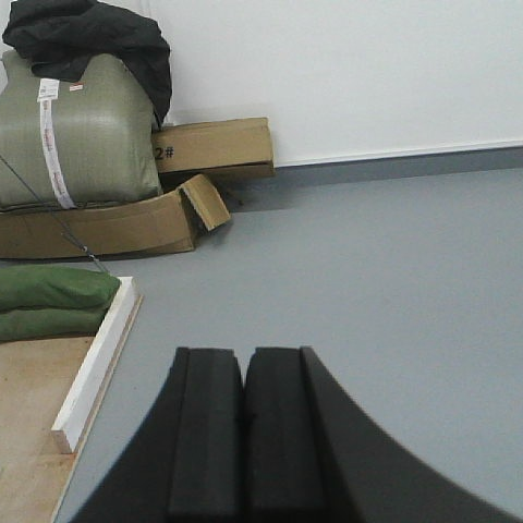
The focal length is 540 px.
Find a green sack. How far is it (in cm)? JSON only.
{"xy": [20, 286], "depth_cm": 161.5}
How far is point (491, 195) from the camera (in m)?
2.199
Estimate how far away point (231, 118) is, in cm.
238.2
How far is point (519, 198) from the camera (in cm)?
214.5
